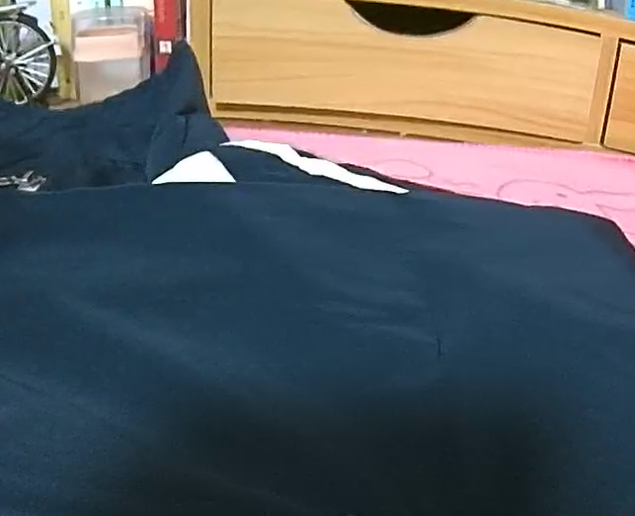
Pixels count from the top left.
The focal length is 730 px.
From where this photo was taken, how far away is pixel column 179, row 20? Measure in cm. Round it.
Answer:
43 cm
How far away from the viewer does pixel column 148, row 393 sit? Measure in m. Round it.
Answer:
0.15 m
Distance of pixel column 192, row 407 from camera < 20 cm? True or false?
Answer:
true
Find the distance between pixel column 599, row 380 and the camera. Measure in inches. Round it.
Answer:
7 in
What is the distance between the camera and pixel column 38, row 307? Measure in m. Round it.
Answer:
0.17 m
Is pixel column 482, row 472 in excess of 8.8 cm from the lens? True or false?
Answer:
true
